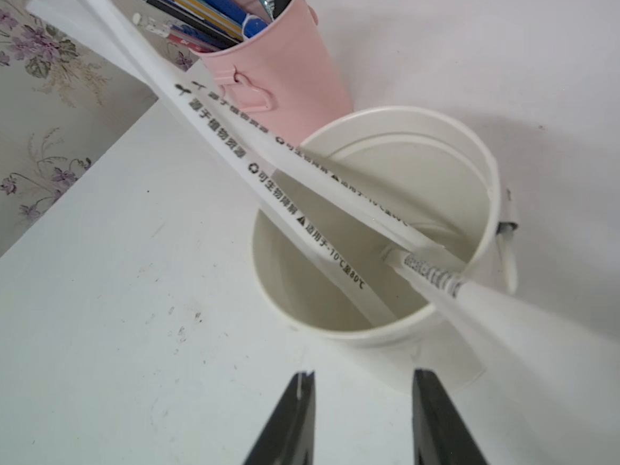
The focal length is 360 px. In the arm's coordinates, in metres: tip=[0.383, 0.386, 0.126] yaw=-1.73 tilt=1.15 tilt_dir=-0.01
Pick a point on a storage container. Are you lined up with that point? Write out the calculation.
Storage container: at (394, 345)
Spot straight below the gripper: (431, 437)
Gap right in the image ≈ 0.007 m (as if seen from straight overhead; perspective puts the point's pixel left of the landing spot)
Gap up in the image ≈ 0.013 m
Image right, in the arm's axes = (cos(yaw), sin(yaw)) = (cos(-1.73), sin(-1.73)) = (-0.159, -0.987)
Image up, in the arm's axes = (-sin(yaw), cos(yaw)) = (0.987, -0.159)
Move = gap right × image right + gap up × image up = 0.007 × (-0.159, -0.987) + 0.013 × (0.987, -0.159) = (0.012, -0.009) m
Goal = tip + move = (0.383, 0.386) + (0.012, -0.009) = (0.395, 0.377) m
Length of the move = √(0.012² + (-0.009)²) = 0.015 m
Lined up (within 0.02 m)? 0.015 < 0.02, so yes
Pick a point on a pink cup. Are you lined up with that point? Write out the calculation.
Pink cup: at (285, 79)
Spot straight below the gripper: (431, 437)
Gap right in the image ≈ -0.070 m
Gap up in the image ≈ 0.200 m
Image right, in the arm's axes = (cos(yaw), sin(yaw)) = (cos(-1.73), sin(-1.73)) = (-0.159, -0.987)
Image up, in the arm's axes = (-sin(yaw), cos(yaw)) = (0.987, -0.159)
Move = gap right × image right + gap up × image up = -0.070 × (-0.159, -0.987) + 0.200 × (0.987, -0.159) = (0.209, 0.037) m
Goal = tip + move = (0.383, 0.386) + (0.209, 0.037) = (0.592, 0.423) m
Length of the move = √(0.209² + 0.037²) = 0.212 m
Lined up (within 0.02 m)? 0.212 ≥ 0.02, so no
